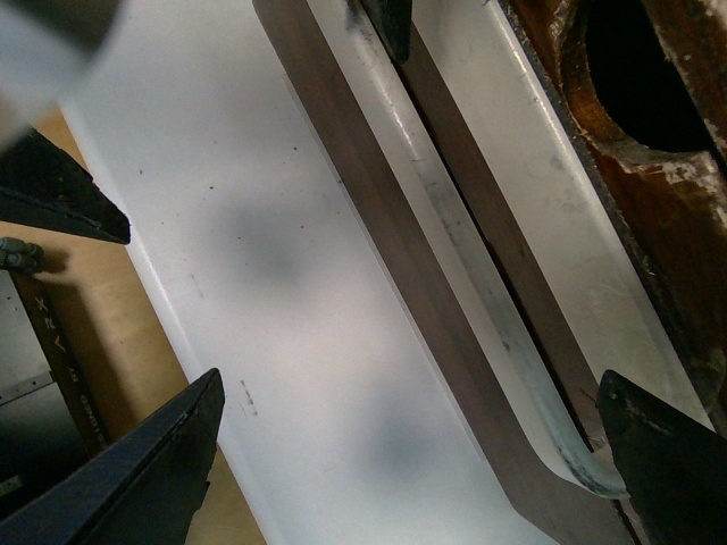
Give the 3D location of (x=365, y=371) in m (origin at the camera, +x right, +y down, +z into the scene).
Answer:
(0.001, 0.055, 0.267)

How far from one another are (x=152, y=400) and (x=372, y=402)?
0.796 metres

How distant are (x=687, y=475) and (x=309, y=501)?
0.214 m

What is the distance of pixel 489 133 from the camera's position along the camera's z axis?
4.62 inches

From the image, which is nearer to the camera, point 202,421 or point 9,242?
point 202,421

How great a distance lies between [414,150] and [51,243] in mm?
1025

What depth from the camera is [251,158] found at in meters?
0.271

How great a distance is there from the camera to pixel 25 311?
2.455 ft

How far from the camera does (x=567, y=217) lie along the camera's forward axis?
110mm

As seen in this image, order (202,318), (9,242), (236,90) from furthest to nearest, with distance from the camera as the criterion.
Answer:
(9,242), (236,90), (202,318)

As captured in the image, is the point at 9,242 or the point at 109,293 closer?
the point at 9,242

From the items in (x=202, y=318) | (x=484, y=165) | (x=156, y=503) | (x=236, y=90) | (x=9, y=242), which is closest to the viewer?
(x=156, y=503)

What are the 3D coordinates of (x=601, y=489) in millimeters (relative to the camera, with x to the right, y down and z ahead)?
(56, 50, 105)

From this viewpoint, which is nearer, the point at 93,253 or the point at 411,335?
the point at 411,335

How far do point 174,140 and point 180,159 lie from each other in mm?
12

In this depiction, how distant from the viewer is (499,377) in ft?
0.378

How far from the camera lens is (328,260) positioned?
0.272 meters

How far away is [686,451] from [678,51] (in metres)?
0.072

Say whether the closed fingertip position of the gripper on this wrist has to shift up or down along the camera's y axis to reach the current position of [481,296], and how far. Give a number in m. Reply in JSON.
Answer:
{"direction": "up", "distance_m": 0.018}

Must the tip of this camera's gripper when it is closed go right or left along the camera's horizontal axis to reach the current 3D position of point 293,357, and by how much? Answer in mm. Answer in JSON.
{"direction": "left", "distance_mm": 48}

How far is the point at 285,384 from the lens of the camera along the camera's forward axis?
256 millimetres

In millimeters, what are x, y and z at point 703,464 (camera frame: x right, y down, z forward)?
(55, 30, 73)

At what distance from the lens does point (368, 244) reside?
0.278m

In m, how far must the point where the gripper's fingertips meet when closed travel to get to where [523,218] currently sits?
0.056

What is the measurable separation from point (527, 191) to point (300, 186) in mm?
181

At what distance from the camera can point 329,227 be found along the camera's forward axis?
0.275m

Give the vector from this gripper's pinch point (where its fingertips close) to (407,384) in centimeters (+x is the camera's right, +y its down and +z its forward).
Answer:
(1.8, 4.1, 17.1)
